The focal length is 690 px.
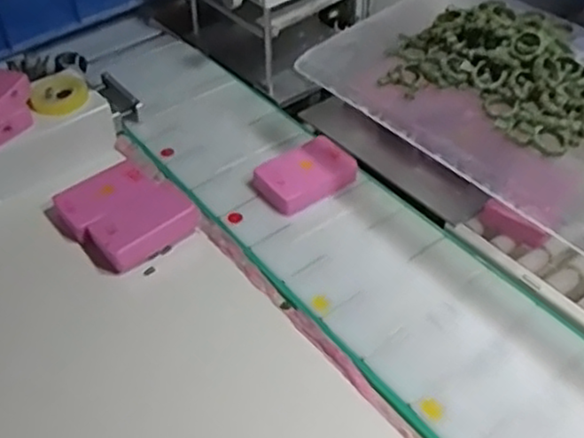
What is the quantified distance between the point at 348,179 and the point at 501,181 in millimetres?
138

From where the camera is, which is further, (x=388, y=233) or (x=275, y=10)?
(x=275, y=10)

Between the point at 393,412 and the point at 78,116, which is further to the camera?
the point at 78,116

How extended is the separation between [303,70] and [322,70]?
17 millimetres

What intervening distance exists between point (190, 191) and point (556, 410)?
11.21 inches

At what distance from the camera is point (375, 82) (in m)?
0.46

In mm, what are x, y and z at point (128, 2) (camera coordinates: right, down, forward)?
(-173, -229, 707)

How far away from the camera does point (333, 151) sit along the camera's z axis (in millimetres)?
511

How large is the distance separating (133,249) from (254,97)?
21.0 cm

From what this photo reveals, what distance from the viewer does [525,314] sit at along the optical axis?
43.6 cm

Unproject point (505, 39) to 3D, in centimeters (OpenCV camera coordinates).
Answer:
(13.5, -11.4, 43.5)

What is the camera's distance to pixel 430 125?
42.7 centimetres

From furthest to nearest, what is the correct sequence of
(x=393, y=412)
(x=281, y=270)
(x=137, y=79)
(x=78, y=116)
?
(x=137, y=79) > (x=78, y=116) > (x=281, y=270) > (x=393, y=412)

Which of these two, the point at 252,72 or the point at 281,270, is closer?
the point at 281,270

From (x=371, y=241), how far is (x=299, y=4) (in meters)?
0.22

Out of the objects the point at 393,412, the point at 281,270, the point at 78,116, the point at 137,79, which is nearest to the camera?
the point at 393,412

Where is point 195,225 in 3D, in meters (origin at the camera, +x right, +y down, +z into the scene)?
(-0.069, 0.005, 0.488)

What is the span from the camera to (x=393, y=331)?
42.4 centimetres

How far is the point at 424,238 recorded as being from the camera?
0.48m

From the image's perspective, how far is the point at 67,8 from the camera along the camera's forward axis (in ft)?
2.19

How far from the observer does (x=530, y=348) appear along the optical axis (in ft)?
1.37

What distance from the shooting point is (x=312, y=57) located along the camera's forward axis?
0.49 meters

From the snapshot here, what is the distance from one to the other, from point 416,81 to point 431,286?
0.439ft
